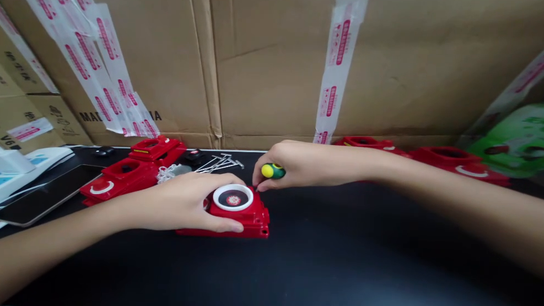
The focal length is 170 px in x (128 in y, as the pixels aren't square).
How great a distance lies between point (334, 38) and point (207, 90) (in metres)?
0.259

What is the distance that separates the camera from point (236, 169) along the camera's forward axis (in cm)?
39.2

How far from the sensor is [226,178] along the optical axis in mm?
230

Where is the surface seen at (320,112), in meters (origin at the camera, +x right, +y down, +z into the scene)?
(0.102, -0.121, 0.425)

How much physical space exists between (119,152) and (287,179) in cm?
49.2

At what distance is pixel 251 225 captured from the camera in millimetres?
225

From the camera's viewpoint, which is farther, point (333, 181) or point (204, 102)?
point (204, 102)

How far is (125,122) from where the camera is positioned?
36.6 cm

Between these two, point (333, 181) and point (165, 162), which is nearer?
point (333, 181)

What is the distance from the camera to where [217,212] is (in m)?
0.213

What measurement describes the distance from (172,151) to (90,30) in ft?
1.121

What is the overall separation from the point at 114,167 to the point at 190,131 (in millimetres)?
204

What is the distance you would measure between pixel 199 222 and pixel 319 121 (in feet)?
1.232

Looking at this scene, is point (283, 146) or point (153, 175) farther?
point (153, 175)

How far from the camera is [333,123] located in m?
0.448

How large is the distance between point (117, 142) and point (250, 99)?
0.412m

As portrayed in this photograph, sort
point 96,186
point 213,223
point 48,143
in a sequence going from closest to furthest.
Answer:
point 213,223 → point 96,186 → point 48,143

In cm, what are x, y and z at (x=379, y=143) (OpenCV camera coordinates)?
(21.7, -2.8, 44.1)

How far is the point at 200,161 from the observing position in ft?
1.218

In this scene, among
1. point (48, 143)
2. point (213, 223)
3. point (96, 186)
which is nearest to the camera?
point (213, 223)

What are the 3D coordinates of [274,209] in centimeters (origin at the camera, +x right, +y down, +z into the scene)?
(0.0, 11.7, 28.7)

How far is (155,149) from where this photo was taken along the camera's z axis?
0.332 metres

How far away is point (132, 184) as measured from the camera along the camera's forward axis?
0.252 metres
